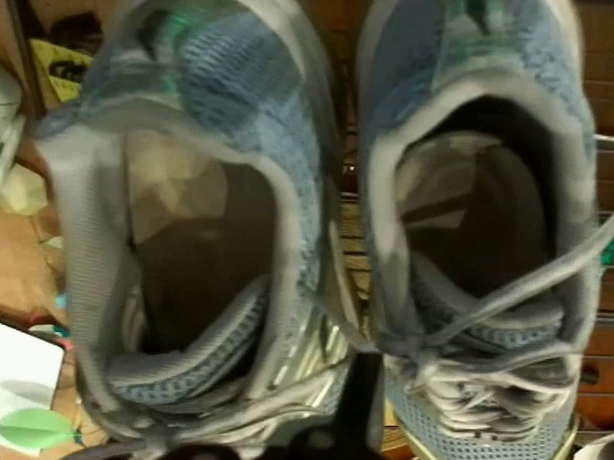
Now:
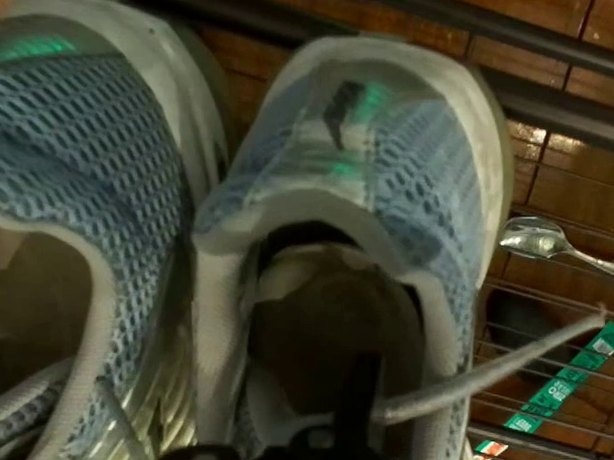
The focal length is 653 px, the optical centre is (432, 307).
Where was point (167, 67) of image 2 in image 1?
[283, 13]
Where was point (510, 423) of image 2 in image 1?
hidden
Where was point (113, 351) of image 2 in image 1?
[304, 259]
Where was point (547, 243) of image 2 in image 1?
hidden
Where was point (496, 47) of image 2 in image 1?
out of view
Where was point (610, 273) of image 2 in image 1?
out of view
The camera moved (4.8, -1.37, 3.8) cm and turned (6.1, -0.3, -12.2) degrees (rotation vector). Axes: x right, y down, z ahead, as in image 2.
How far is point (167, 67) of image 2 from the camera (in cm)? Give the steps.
Match in image 1: (283, 13)
Lens distortion: small
Without the rotation = (283, 13) rotated by (-6.1, 0.3, 12.2) degrees = (348, 70)
Parallax in x = 348 - 167 = 181 px
Pixels from centre = 348 - 432 = -84 px
Depth = (focal length * move right - pixels from centre * move ahead) / parallax = (653 * 4.8 - (-84) * 3.8) / 181 = (3134.4 - (-319.2)) / 181 = 3453.6 / 181 = 19.1 cm
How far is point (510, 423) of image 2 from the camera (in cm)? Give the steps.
Match in image 1: hidden, so can't triangulate
Estimated depth: about 69.6 cm
